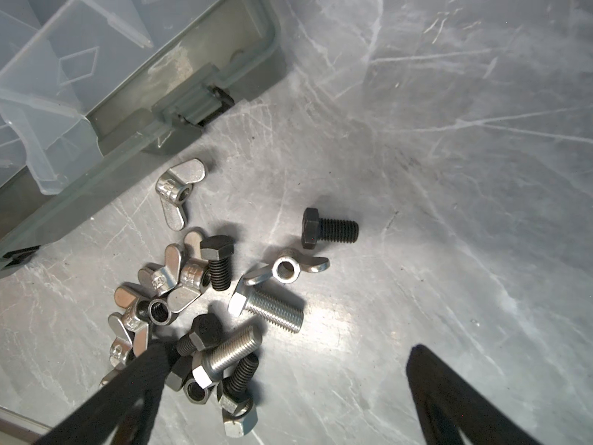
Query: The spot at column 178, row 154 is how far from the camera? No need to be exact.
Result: 18 cm.
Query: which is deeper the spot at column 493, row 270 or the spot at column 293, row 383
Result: The spot at column 293, row 383.
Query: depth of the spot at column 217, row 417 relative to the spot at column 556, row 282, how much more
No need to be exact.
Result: 5 cm.
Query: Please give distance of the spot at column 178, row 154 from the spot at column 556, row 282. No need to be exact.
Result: 25 cm.
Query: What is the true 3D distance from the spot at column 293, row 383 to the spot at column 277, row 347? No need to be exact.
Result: 3 cm.
